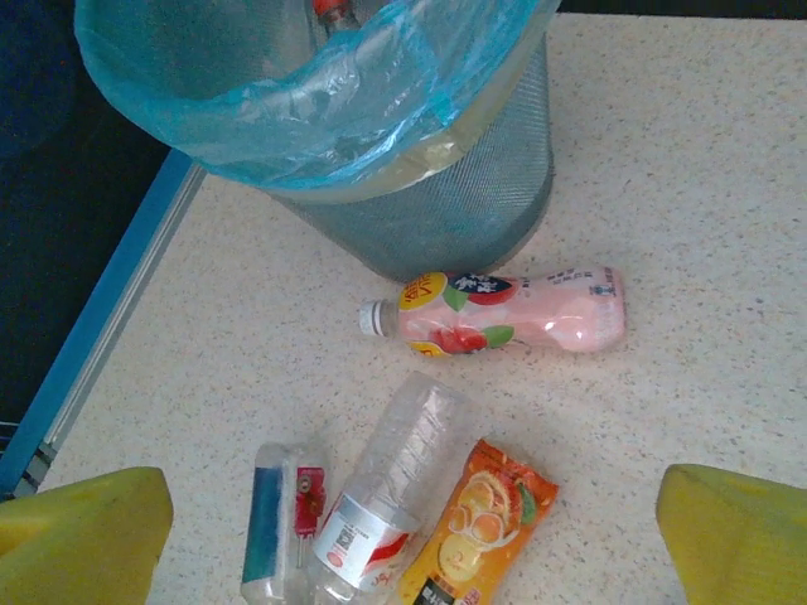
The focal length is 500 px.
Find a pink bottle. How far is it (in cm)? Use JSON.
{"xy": [517, 311], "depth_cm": 36.5}
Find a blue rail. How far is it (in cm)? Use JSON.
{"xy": [104, 314], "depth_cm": 62.5}
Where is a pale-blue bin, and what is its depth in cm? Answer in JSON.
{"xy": [429, 216], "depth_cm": 32.1}
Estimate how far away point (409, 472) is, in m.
0.38
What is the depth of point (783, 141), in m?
0.39
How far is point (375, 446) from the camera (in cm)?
39.3
